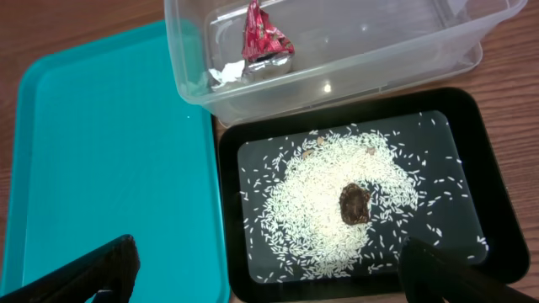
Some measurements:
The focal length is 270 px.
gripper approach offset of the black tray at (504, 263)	118 millimetres
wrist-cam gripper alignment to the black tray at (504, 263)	right by 223 millimetres and down by 133 millimetres
